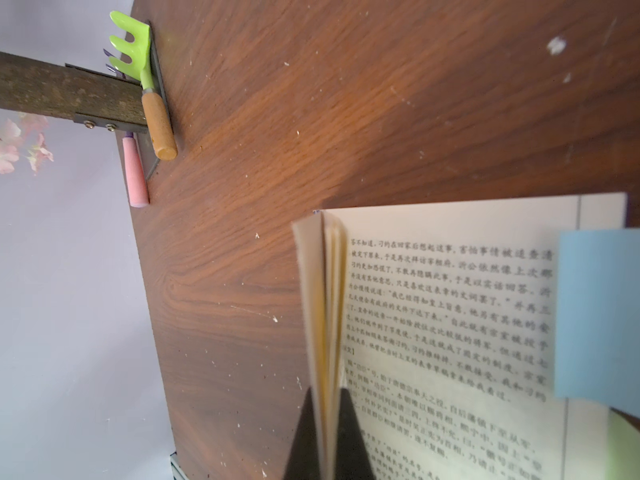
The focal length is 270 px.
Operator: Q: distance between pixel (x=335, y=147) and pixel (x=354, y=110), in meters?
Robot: Approx. 0.021 meters
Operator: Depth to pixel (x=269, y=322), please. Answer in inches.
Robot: Approx. 8.7 inches
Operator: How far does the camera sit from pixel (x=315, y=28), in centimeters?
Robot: Approx. 15.6 centimeters
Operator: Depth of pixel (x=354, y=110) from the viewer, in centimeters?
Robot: Approx. 14.3 centimeters
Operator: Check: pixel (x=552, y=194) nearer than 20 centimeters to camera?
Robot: Yep
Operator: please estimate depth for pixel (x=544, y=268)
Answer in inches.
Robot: Approx. 3.7 inches
